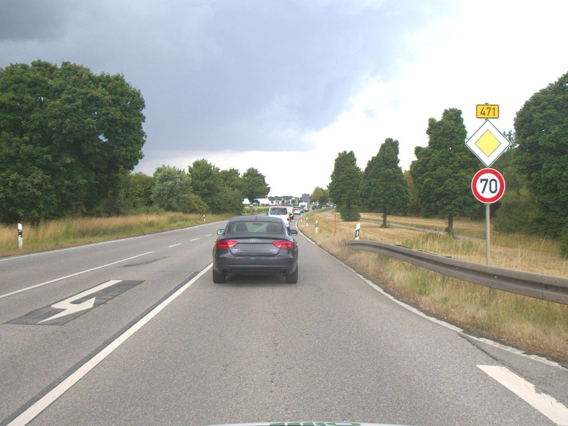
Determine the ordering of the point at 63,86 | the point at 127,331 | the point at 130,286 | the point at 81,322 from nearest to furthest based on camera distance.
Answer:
1. the point at 127,331
2. the point at 81,322
3. the point at 130,286
4. the point at 63,86

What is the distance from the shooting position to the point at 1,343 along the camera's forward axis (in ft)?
21.9

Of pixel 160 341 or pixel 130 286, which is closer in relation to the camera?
pixel 160 341

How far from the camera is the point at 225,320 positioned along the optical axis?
8.22m

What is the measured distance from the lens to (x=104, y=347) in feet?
21.2

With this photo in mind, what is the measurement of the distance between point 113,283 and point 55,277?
1.79 meters

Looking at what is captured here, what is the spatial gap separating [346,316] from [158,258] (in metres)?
11.2

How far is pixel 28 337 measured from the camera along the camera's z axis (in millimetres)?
6963

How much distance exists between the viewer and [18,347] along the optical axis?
6475 millimetres

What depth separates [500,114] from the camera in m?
10.1

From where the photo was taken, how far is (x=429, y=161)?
48009 millimetres

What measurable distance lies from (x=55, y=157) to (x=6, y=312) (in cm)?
2698

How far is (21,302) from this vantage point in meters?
9.63

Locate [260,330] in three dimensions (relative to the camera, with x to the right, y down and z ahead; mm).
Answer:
(-302, 1451, 7429)

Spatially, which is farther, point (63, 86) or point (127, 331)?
point (63, 86)

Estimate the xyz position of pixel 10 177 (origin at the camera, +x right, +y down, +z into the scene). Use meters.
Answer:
(-15.12, -1.86, 31.71)

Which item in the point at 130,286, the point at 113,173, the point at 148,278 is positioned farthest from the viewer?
the point at 113,173

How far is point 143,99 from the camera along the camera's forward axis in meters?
37.4

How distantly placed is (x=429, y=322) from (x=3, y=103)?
31.6 m

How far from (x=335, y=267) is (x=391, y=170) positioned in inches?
2113

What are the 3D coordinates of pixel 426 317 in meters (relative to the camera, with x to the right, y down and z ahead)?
(2.06, 1.44, 8.28)

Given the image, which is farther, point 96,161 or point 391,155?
point 391,155

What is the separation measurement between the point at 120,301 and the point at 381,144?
6193 cm
